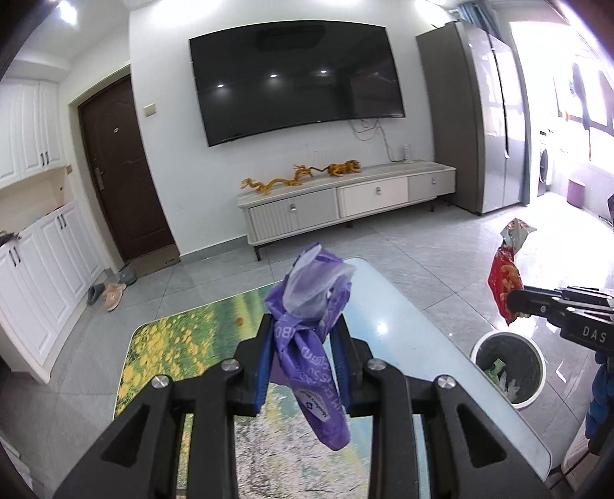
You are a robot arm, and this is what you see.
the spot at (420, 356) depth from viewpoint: 11.7 inches
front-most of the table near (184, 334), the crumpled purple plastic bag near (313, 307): The crumpled purple plastic bag
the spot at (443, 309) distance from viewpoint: 36.6 inches
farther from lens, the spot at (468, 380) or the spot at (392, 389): The spot at (468, 380)
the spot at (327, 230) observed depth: 72.9 inches
